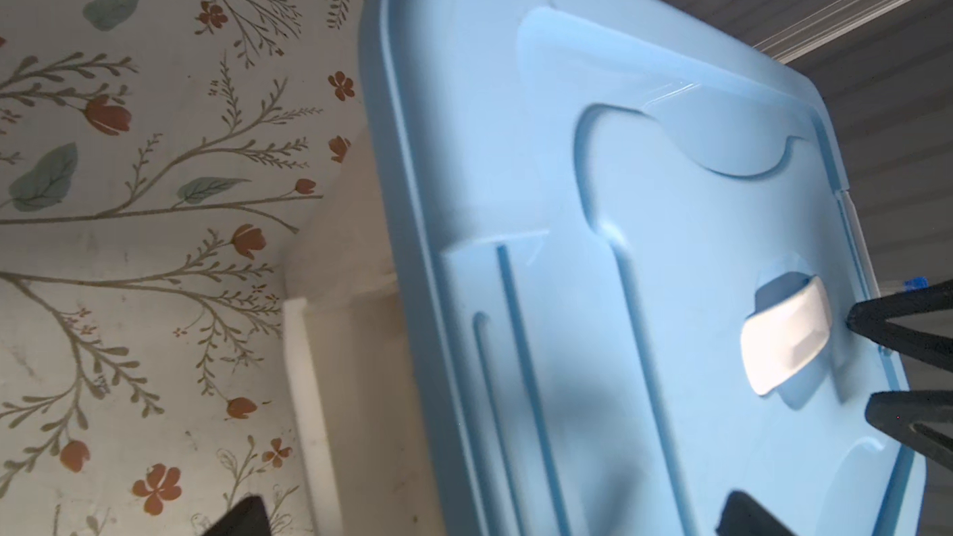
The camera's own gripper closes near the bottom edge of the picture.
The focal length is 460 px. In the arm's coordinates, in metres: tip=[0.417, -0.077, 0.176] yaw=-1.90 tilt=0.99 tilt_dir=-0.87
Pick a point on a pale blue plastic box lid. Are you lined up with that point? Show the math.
Pale blue plastic box lid: at (615, 182)
Going straight down, the gripper lands at: (488, 524)
Offset right in the picture ≈ 0.028 m
Offset up in the picture ≈ 0.075 m
Picture right, in the arm's axes = (cos(yaw), sin(yaw)) = (cos(-1.90), sin(-1.90)) = (-0.323, -0.946)
Picture up, in the arm's axes = (-sin(yaw), cos(yaw)) = (0.946, -0.323)
Move = offset right · picture right + offset up · picture up = 0.028 · (-0.323, -0.946) + 0.075 · (0.946, -0.323) = (0.062, -0.051) m
Target = tip + move = (0.417, -0.077) + (0.062, -0.051) = (0.479, -0.128) m
Distance to move = √(0.062² + (-0.051)²) = 0.080 m
Lined up (within 0.02 m)? 0.080 ≥ 0.02, so no
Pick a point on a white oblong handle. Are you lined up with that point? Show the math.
White oblong handle: at (786, 332)
Going straight down, the gripper lands at: (488, 524)
Offset right in the picture ≈ 0.135 m
Offset up in the picture ≈ 0.050 m
Picture right, in the arm's axes = (cos(yaw), sin(yaw)) = (cos(-1.90), sin(-1.90)) = (-0.323, -0.946)
Picture up, in the arm's axes = (-sin(yaw), cos(yaw)) = (0.946, -0.323)
Move = offset right · picture right + offset up · picture up = 0.135 · (-0.323, -0.946) + 0.050 · (0.946, -0.323) = (0.004, -0.144) m
Target = tip + move = (0.417, -0.077) + (0.004, -0.144) = (0.421, -0.221) m
Distance to move = √(0.004² + (-0.144)²) = 0.144 m
Lined up (within 0.02 m)? 0.144 ≥ 0.02, so no
